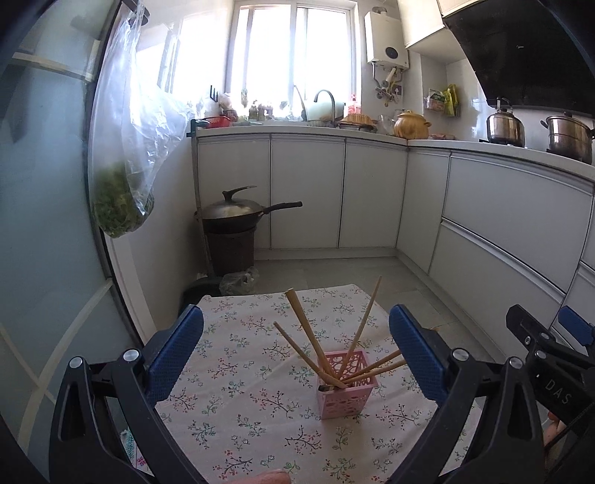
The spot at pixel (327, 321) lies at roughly 0.524 metres from the camera.
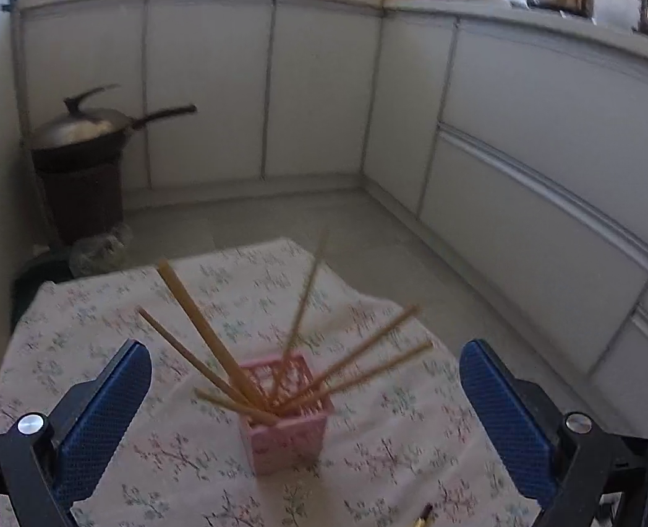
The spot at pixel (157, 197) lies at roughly 1.225 metres from the camera.
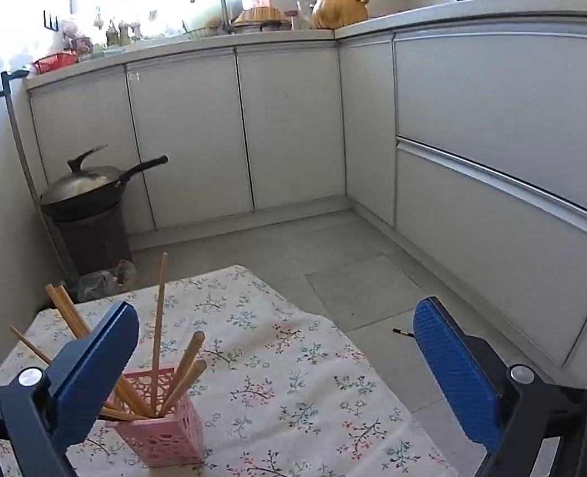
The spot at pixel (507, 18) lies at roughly 0.467 metres from the camera.
